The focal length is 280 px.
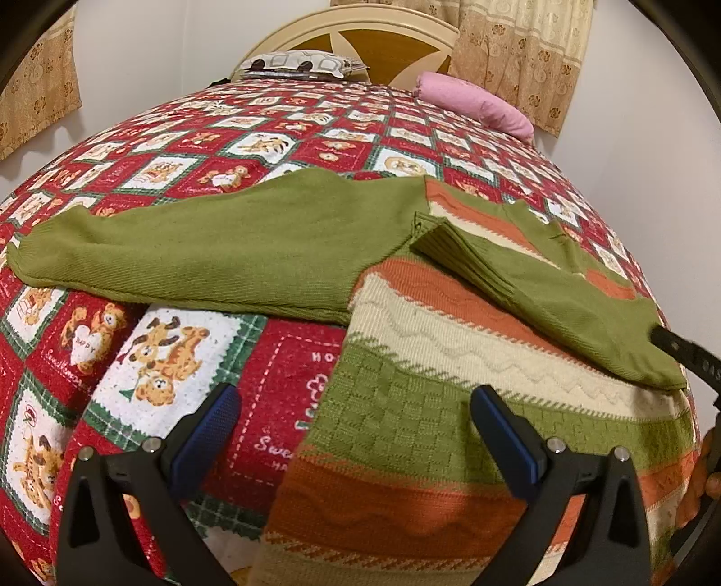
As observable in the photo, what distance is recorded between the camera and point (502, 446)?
75 millimetres

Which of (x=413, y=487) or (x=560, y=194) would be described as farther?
(x=560, y=194)

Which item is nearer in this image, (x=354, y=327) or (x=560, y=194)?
(x=354, y=327)

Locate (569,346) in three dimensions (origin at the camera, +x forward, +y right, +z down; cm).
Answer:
(14.3, 14.6, 2.6)

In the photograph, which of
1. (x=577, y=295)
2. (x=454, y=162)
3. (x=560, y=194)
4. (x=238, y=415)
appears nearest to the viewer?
(x=238, y=415)

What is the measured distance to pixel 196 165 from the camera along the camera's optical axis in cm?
24.4

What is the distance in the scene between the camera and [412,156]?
0.32m

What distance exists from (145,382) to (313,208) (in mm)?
161

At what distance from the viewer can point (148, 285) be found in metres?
0.12

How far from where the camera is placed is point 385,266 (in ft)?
0.51

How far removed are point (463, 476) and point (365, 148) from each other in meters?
0.35

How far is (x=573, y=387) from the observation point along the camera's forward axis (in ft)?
0.41

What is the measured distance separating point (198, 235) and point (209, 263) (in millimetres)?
52

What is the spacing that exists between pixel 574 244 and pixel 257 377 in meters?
0.37

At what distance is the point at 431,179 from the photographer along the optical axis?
25.3 cm

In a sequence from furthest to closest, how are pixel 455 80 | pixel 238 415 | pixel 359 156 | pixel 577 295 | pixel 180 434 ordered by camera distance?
pixel 455 80 → pixel 359 156 → pixel 577 295 → pixel 238 415 → pixel 180 434

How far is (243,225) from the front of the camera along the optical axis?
0.573 feet

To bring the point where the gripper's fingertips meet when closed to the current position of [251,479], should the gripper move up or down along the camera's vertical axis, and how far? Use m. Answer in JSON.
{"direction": "down", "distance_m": 0.031}

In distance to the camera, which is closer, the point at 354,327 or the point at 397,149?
the point at 354,327

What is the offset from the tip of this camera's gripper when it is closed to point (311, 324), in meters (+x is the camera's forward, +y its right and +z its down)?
(0.006, -0.020, -0.026)

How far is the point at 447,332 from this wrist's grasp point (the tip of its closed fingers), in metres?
0.05

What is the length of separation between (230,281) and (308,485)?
10.2 cm

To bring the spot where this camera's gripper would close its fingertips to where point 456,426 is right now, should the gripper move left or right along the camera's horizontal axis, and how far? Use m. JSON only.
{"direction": "right", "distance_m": 0.044}

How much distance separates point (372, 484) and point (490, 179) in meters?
0.40

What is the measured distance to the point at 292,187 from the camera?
0.21 metres

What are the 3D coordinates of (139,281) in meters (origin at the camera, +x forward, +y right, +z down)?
(0.124, -0.122, -0.015)

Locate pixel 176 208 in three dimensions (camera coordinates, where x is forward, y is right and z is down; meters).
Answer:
(0.184, -0.144, -0.081)
